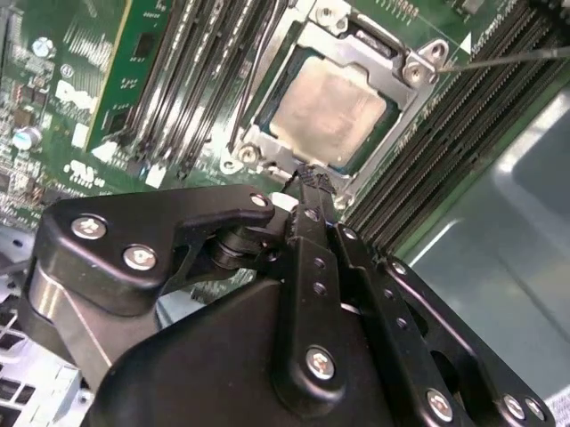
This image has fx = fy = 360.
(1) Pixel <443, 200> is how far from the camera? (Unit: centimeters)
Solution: I'd say 19.3 centimeters.
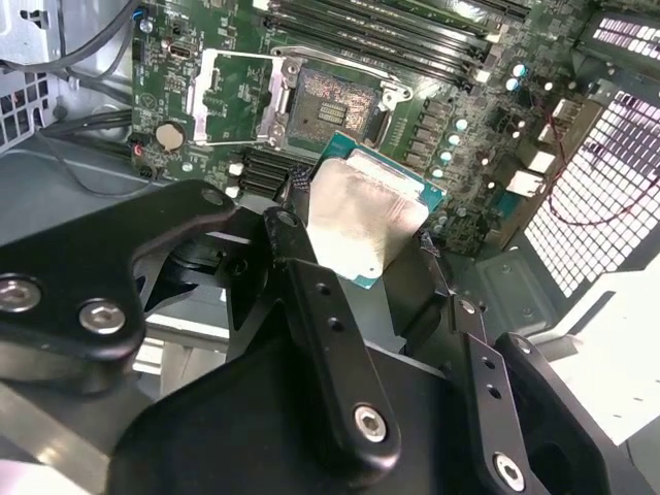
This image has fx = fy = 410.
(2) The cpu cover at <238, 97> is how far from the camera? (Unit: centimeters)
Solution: I'd say 29.4 centimeters.
